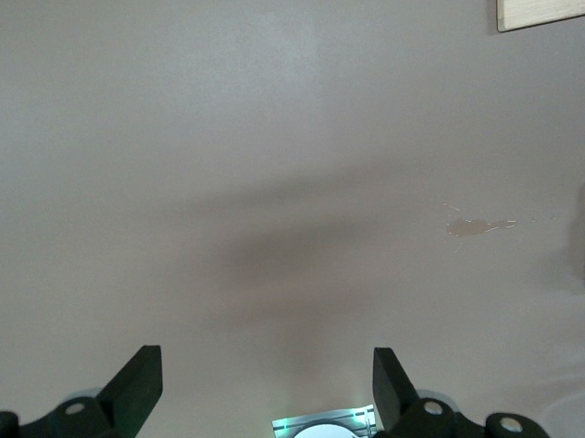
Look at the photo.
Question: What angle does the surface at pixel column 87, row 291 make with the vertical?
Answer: approx. 90 deg

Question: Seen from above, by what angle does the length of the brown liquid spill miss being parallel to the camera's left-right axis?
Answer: approx. 0 deg

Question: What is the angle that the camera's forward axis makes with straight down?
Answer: approx. 17 deg

